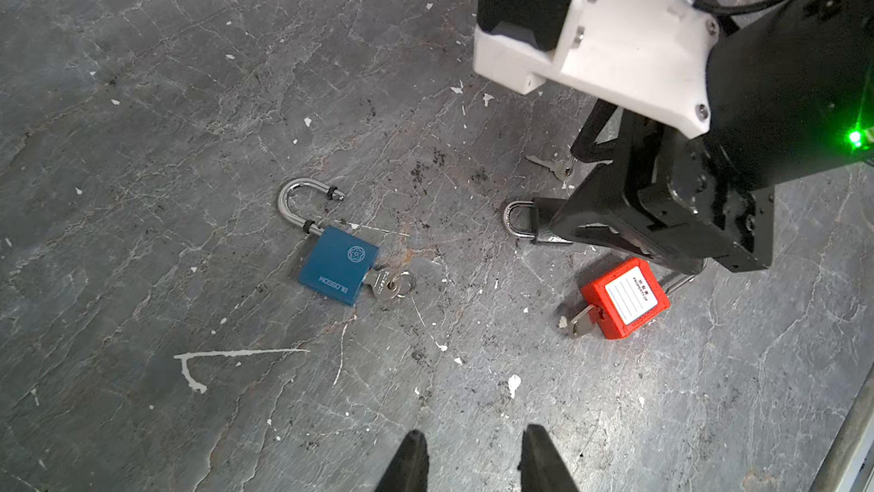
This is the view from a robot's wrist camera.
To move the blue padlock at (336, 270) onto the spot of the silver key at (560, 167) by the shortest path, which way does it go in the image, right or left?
right
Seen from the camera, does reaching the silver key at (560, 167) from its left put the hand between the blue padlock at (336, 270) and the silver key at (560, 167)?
yes
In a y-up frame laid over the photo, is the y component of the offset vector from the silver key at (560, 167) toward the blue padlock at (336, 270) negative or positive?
negative
